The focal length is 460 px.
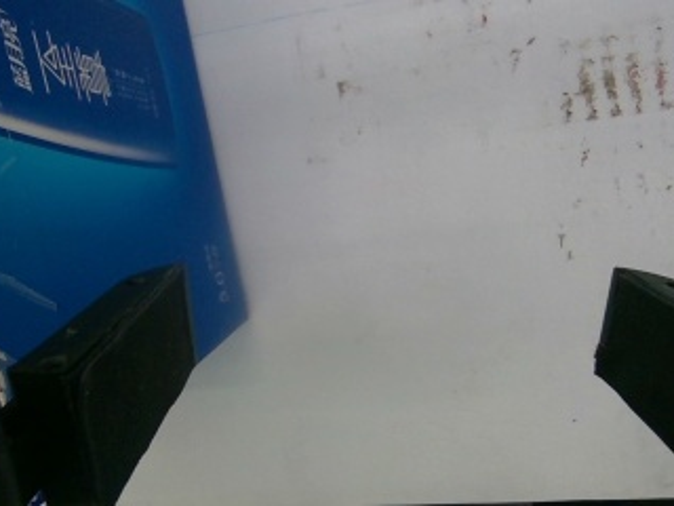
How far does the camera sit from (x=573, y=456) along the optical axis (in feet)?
0.873

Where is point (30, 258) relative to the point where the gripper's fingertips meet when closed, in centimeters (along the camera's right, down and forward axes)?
(-9.9, -0.6, 1.7)

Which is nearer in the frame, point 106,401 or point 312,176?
point 106,401

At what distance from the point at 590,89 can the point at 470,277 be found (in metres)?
0.114

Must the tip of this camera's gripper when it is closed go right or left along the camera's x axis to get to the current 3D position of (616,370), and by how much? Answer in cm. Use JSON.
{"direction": "right", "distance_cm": 4.1}

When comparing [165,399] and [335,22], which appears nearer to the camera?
[165,399]

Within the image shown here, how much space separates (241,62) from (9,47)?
0.135m

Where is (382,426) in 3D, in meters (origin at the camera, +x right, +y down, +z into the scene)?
(0.028, 0.107, 0.281)

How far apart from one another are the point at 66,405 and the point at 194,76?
0.224m

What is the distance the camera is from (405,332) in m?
0.267

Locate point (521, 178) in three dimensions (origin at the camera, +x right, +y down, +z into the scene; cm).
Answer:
(9.8, -4.0, 24.1)

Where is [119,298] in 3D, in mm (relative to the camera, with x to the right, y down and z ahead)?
(-40, 8, 85)

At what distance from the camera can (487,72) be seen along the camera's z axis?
0.233 m

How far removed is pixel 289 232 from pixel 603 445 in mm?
222

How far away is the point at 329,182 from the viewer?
257mm

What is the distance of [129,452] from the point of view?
0.076 meters

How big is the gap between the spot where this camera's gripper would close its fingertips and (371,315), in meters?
0.158

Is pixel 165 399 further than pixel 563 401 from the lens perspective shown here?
No

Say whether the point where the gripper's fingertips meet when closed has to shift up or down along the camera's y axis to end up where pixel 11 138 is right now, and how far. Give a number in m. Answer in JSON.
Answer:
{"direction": "up", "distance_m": 0.040}

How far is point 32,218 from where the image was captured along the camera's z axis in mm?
133

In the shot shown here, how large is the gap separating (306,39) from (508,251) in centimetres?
15.9

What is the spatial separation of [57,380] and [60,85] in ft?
0.409

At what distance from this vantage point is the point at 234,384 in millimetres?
291

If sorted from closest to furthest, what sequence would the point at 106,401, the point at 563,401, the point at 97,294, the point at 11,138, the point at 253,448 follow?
the point at 106,401
the point at 11,138
the point at 97,294
the point at 563,401
the point at 253,448

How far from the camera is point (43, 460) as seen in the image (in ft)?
0.211

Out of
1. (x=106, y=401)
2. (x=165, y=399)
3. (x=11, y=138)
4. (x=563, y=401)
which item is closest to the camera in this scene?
(x=106, y=401)

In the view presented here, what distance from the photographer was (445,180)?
9.74 inches
